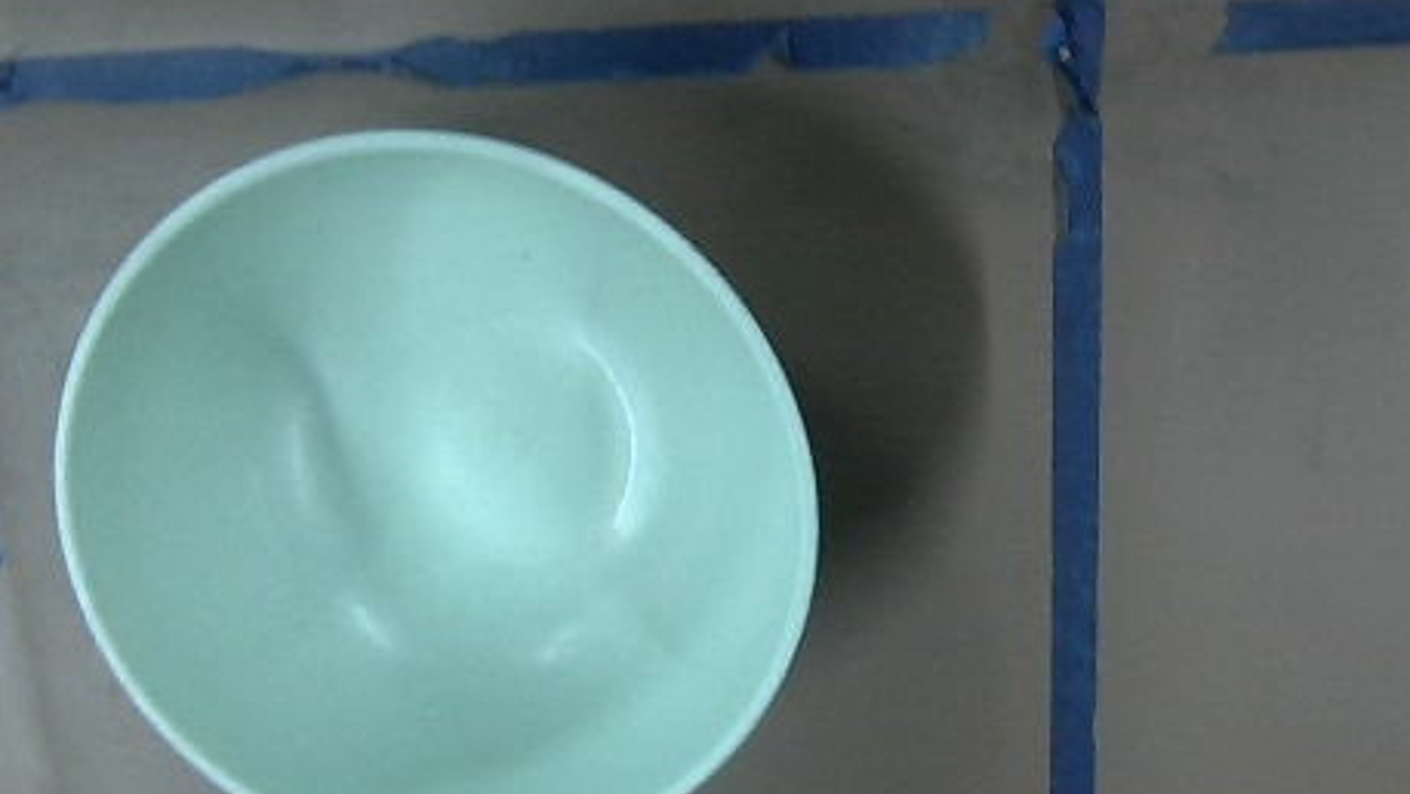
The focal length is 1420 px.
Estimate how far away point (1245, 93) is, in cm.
27.9
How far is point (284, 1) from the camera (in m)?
0.278
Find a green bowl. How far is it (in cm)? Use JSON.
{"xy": [444, 503], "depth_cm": 30.1}
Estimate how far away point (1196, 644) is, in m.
0.311
